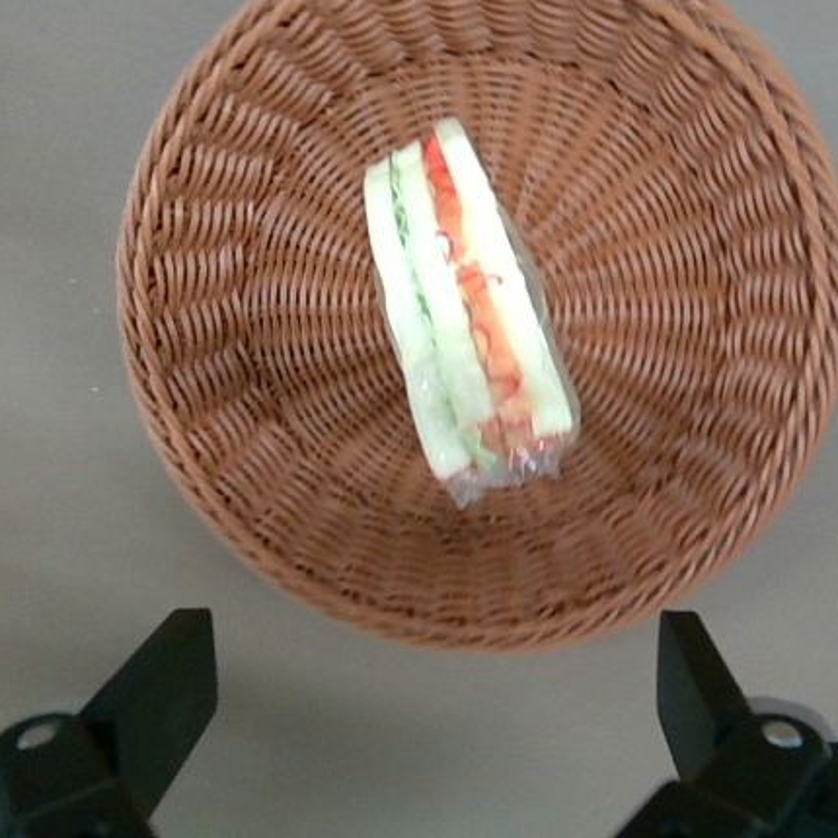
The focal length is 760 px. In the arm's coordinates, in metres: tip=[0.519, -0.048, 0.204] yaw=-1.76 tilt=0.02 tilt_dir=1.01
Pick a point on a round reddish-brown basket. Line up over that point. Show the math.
Round reddish-brown basket: pixel (646, 141)
Going straight down, the gripper lands at: (463, 511)
Gap right in the image ≈ 0.073 m
Gap up in the image ≈ 0.127 m
Image right, in the arm's axes = (cos(yaw), sin(yaw)) = (cos(-1.76), sin(-1.76)) = (-0.188, -0.982)
Image up, in the arm's axes = (-sin(yaw), cos(yaw)) = (0.982, -0.188)
Move = gap right × image right + gap up × image up = 0.073 × (-0.188, -0.982) + 0.127 × (0.982, -0.188) = (0.111, -0.096) m
Target = tip + move = (0.519, -0.048) + (0.111, -0.096) = (0.630, -0.144) m
Length of the move = √(0.111² + (-0.096)²) = 0.147 m
Lined up before moving (within 0.02 m)? 0.147 ≥ 0.02, so no
